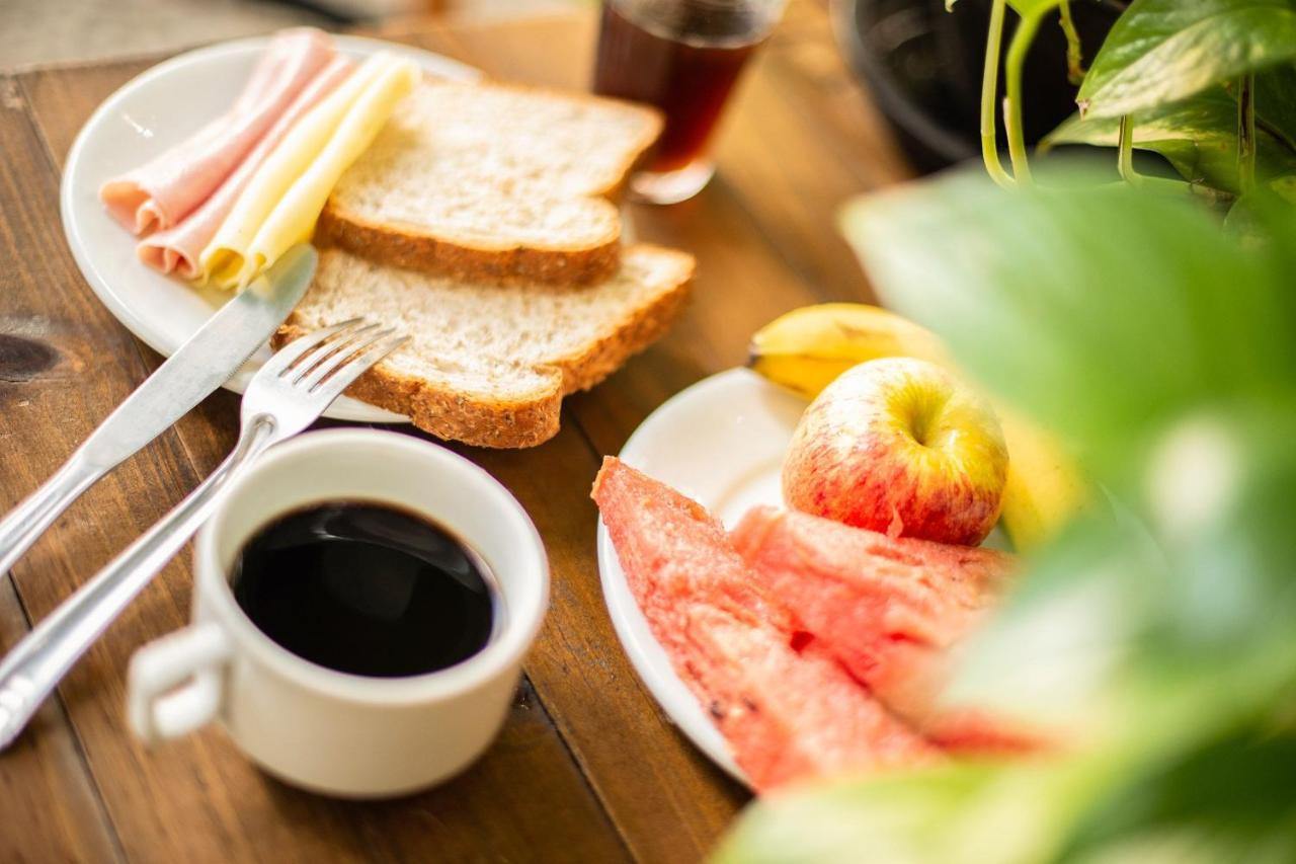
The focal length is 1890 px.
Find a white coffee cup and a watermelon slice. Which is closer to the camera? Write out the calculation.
White coffee cup: at (322, 698), depth: about 42.6 cm
Watermelon slice: at (744, 643), depth: about 49.2 cm
Compare the depths: 42.6 < 49.2
Closer to the camera: white coffee cup
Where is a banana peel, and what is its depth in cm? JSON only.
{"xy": [893, 335], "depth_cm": 59.7}
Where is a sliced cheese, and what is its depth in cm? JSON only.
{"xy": [305, 171], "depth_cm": 59.3}
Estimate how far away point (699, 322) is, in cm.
63.6
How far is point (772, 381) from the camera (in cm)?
59.7
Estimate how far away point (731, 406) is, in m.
0.587
